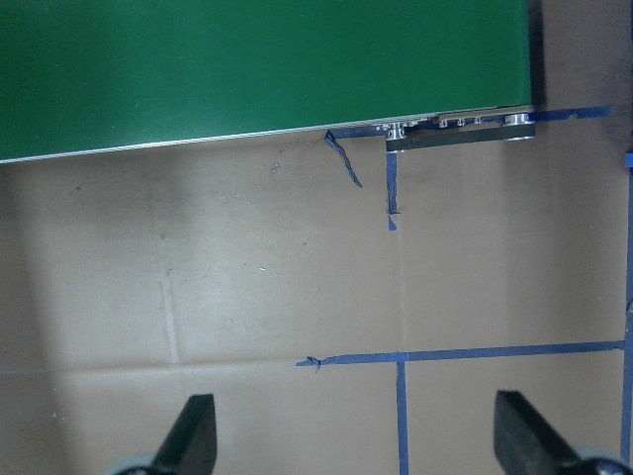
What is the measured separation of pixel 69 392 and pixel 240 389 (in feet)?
0.650

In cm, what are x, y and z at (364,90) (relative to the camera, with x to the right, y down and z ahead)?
(3.9, -12.4, 38.9)

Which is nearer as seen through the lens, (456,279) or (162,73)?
(162,73)

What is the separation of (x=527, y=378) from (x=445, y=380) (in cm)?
8.6

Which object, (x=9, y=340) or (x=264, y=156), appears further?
(x=9, y=340)

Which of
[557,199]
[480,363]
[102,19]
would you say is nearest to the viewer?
[102,19]

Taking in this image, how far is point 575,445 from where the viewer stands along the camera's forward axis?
498 mm

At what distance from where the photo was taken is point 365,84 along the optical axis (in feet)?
1.274

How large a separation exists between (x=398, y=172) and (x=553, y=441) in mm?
372

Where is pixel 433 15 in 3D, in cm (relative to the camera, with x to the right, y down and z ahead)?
(9.5, -18.3, 37.9)

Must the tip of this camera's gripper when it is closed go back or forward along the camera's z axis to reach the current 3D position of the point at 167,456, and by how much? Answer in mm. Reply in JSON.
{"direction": "back", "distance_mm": 49}

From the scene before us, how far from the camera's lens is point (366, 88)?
389mm

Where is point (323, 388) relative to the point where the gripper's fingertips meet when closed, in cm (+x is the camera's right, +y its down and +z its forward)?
(-0.6, 10.8, 34.5)

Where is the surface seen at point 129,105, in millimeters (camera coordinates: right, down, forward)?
(-166, -116, 402)

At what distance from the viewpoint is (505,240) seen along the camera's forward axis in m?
0.470

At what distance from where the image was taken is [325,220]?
47.7cm

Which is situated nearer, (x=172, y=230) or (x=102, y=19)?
(x=102, y=19)

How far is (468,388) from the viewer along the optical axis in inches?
19.48

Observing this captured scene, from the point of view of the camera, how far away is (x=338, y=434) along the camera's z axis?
0.511 meters

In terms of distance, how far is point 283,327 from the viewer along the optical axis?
0.497 meters

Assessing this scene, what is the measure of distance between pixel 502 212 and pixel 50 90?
440 millimetres

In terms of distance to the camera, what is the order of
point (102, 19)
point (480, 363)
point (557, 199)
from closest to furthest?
1. point (102, 19)
2. point (557, 199)
3. point (480, 363)

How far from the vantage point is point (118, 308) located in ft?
1.655

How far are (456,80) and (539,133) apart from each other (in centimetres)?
12.6

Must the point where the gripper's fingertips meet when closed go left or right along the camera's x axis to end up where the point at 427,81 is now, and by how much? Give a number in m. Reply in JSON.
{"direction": "right", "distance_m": 0.080}

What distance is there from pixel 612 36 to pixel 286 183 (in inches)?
13.55

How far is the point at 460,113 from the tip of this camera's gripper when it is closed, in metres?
0.295
